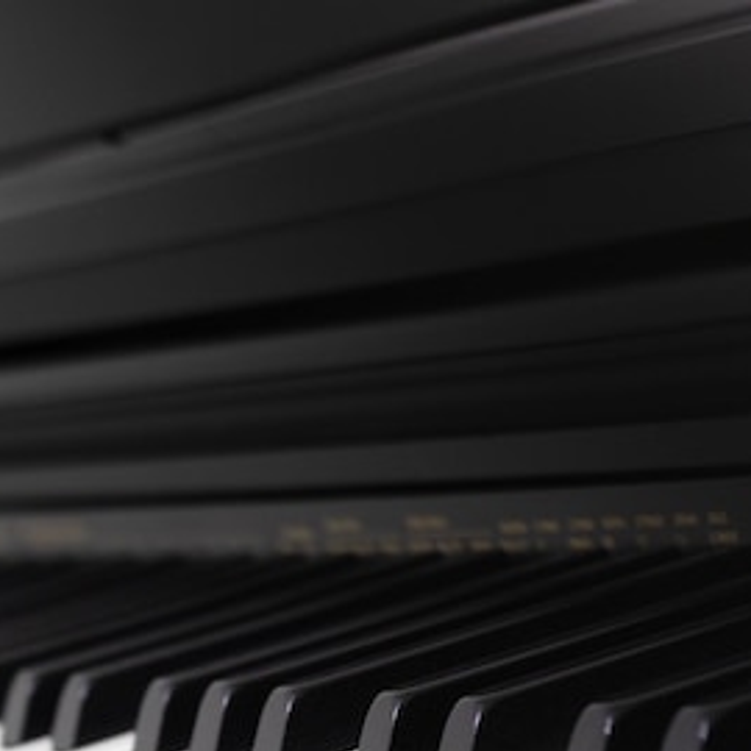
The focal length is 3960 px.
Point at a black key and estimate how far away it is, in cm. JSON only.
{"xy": [457, 660], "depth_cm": 56.7}
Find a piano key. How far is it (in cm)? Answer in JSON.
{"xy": [335, 649], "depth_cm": 59.1}
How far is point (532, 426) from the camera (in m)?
0.61
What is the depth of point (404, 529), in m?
0.66
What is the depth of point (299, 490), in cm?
69.4
